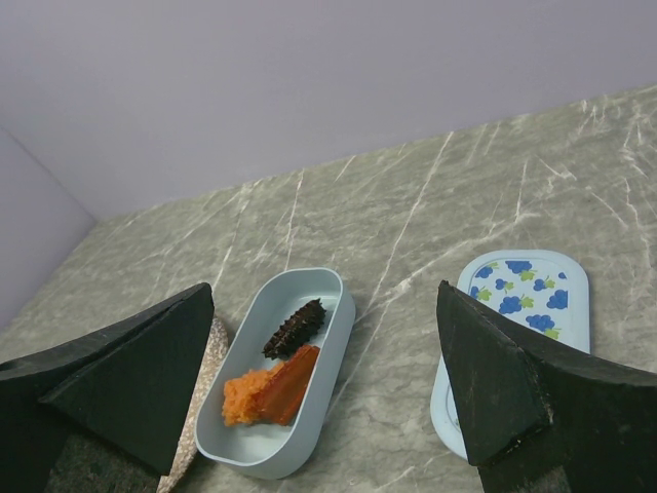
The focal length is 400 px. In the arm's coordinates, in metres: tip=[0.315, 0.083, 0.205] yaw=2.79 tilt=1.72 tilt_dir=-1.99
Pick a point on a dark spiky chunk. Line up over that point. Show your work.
Dark spiky chunk: at (302, 326)
Spot straight below the gripper: (452, 479)
Error right in the picture ≈ -0.109 m
Error up in the picture ≈ 0.139 m
Picture right, in the arm's axes = (cos(yaw), sin(yaw)) = (cos(2.79), sin(2.79)) = (-0.939, 0.344)
Picture up, in the arm's axes = (-sin(yaw), cos(yaw)) = (-0.344, -0.939)
Move = error right × picture right + error up × picture up = -0.109 × (-0.939, 0.344) + 0.139 × (-0.344, -0.939) = (0.055, -0.168) m
Goal = tip + move = (0.315, 0.083) + (0.055, -0.168) = (0.370, -0.085) m
Length of the move = √(0.055² + (-0.168)²) = 0.177 m
Lined up before moving (within 0.02 m)? 0.177 ≥ 0.02, so no
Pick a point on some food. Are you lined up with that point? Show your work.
Food: at (263, 394)
Spot straight below the gripper: (452, 479)
Error right in the picture ≈ -0.134 m
Error up in the picture ≈ 0.069 m
Picture right, in the arm's axes = (cos(yaw), sin(yaw)) = (cos(2.79), sin(2.79)) = (-0.939, 0.344)
Picture up, in the arm's axes = (-sin(yaw), cos(yaw)) = (-0.344, -0.939)
Move = error right × picture right + error up × picture up = -0.134 × (-0.939, 0.344) + 0.069 × (-0.344, -0.939) = (0.102, -0.111) m
Goal = tip + move = (0.315, 0.083) + (0.102, -0.111) = (0.417, -0.028) m
Length of the move = √(0.102² + (-0.111)²) = 0.151 m
Lined up (within 0.02 m)? 0.151 ≥ 0.02, so no
